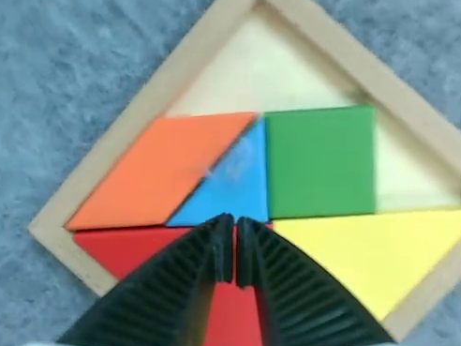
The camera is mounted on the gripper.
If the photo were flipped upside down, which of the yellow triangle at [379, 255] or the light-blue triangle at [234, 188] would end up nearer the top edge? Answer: the yellow triangle
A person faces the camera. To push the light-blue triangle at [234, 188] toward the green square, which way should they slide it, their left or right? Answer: left
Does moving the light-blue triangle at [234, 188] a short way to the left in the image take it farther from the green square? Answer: yes
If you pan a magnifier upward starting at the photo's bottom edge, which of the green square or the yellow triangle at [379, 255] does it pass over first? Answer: the yellow triangle
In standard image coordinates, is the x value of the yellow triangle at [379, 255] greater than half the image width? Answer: yes
